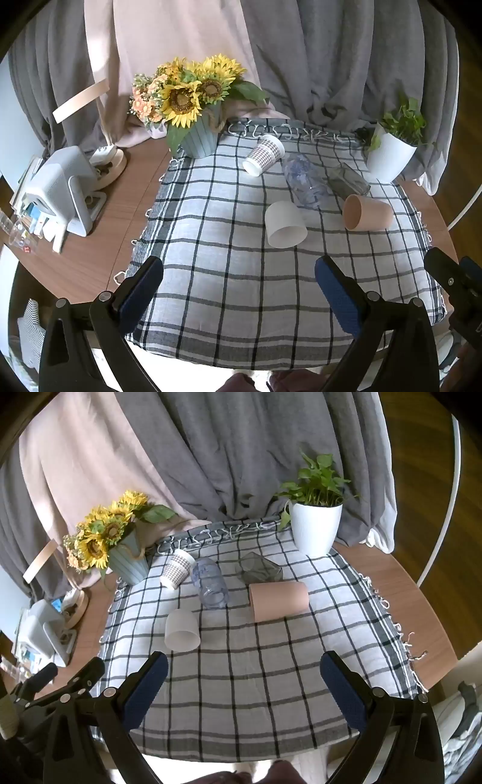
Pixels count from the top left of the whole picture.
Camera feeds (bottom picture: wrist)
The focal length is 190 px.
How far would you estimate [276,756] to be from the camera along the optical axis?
20.6 centimetres

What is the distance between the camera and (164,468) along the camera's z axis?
415 millimetres

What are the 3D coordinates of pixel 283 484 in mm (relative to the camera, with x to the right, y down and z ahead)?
(87, -252, 347)

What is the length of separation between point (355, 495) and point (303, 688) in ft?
1.586

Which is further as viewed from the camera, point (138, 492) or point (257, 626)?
point (138, 492)

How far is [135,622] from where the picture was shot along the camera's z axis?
422 millimetres

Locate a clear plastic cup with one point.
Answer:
(210,586)

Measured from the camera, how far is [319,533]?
41.1 centimetres

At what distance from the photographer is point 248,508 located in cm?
55.6

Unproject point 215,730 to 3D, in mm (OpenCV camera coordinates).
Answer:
(-46, 214, 246)

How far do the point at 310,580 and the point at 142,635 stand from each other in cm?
42.3

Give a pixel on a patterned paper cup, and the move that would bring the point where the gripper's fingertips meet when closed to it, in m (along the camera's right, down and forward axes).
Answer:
(177, 569), offset (-0.172, -0.112, 0.323)

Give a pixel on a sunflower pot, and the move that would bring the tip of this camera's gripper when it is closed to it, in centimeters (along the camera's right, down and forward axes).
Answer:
[128, 564], offset (-34.0, -14.0, 33.5)

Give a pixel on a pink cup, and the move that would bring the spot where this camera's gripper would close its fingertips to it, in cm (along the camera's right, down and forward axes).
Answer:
(278, 600), offset (6.1, -3.4, 20.0)

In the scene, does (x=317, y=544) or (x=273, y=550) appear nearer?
(x=317, y=544)

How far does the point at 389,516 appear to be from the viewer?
383mm

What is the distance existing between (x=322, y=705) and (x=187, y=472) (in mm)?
615

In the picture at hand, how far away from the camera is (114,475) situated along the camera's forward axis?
37.6cm

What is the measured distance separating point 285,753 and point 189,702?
0.187 m

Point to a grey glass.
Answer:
(258, 570)

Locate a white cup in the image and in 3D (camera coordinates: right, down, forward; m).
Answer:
[182, 630], at (-0.108, 0.054, 0.311)

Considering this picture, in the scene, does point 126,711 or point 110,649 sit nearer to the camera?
point 126,711

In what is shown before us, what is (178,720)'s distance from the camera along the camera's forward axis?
0.261 metres
